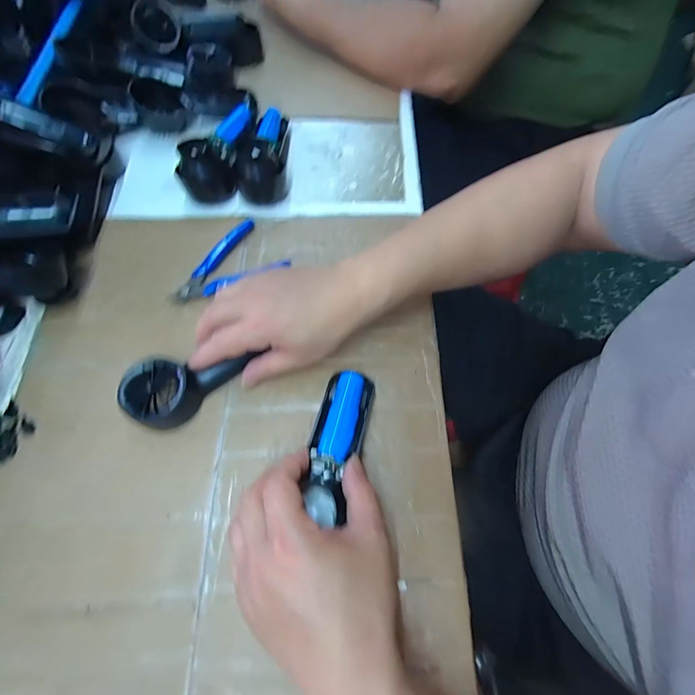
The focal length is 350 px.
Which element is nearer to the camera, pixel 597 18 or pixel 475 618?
pixel 475 618

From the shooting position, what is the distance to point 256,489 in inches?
8.97

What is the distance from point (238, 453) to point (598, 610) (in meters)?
0.291

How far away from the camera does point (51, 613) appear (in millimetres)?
252

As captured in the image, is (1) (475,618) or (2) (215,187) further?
(2) (215,187)

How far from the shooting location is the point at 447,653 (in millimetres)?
243

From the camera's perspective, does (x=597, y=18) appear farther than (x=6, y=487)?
Yes

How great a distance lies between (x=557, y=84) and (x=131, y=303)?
0.688m

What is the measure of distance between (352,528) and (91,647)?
0.216m

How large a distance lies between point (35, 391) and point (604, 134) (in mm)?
530

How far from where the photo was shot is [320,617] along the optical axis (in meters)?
0.180

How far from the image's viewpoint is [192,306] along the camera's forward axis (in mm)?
347

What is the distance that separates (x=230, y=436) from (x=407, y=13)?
1.790 feet

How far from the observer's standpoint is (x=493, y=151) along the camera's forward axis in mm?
671

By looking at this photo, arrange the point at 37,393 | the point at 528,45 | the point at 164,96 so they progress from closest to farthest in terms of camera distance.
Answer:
the point at 37,393 → the point at 164,96 → the point at 528,45

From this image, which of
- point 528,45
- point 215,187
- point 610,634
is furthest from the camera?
point 528,45

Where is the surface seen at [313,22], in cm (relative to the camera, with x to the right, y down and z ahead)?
(-4.9, -46.3, 49.9)

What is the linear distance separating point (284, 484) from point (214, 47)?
582mm

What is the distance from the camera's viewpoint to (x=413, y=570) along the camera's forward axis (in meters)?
0.264

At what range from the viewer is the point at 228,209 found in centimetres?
41.1

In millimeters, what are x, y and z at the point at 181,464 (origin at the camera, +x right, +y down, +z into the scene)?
(-140, 99, 296)

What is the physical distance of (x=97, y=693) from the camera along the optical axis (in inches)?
9.47

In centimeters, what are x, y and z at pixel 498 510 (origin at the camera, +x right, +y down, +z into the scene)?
(16.1, 17.3, 37.3)
